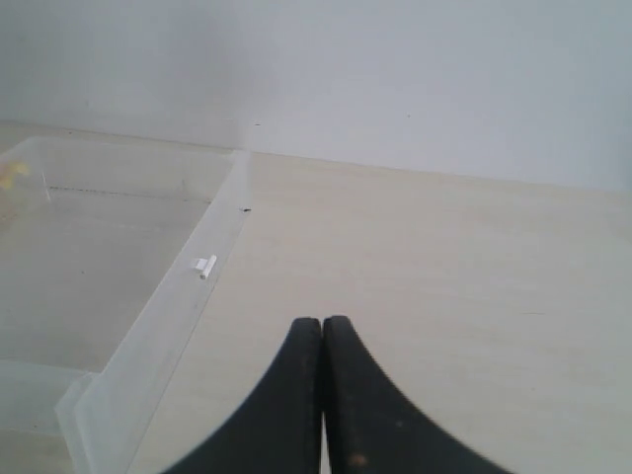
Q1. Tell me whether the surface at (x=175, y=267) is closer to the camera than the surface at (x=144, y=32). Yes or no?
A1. yes

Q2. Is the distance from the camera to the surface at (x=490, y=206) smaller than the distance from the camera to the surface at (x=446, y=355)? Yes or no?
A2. no

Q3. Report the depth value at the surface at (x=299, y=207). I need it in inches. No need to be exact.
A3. 23 in

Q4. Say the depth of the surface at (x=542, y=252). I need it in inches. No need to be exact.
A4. 21 in

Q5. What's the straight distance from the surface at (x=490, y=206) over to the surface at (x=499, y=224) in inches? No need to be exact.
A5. 2 in

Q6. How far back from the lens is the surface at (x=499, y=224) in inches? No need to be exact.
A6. 23 in

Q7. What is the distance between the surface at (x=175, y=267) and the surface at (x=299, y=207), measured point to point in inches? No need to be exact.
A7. 10 in

